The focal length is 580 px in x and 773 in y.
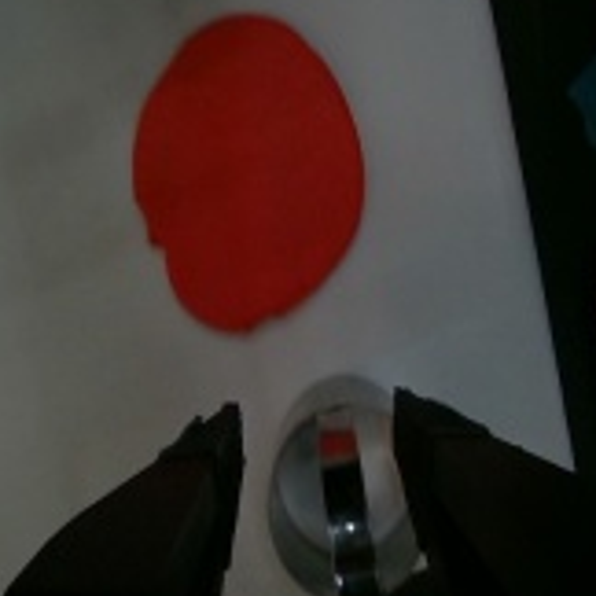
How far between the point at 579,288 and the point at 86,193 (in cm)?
18.9

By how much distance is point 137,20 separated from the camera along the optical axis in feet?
0.708

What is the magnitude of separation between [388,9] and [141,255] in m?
0.114

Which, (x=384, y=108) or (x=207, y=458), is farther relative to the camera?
(x=384, y=108)

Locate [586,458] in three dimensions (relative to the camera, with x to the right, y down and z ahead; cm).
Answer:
(11.4, 4.7, 22.5)

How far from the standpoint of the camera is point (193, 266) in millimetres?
220

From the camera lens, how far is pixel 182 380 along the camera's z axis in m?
0.226

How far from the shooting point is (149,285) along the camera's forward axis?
0.223 metres

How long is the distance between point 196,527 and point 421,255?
14.5cm

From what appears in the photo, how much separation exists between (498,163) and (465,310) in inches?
1.66

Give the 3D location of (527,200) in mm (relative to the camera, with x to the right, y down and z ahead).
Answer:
(85, -27, 218)

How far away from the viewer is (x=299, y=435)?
0.226 m

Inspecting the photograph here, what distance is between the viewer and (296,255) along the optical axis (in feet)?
0.715

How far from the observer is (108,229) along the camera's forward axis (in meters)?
0.222

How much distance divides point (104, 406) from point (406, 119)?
14.3 cm

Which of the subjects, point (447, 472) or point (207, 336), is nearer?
point (447, 472)

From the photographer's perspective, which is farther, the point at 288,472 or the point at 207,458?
the point at 288,472

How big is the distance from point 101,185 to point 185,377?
64 mm

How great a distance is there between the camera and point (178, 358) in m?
0.225

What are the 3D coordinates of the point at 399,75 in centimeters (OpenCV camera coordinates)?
(3.7, -6.0, 21.5)

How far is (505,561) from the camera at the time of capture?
3.34 inches
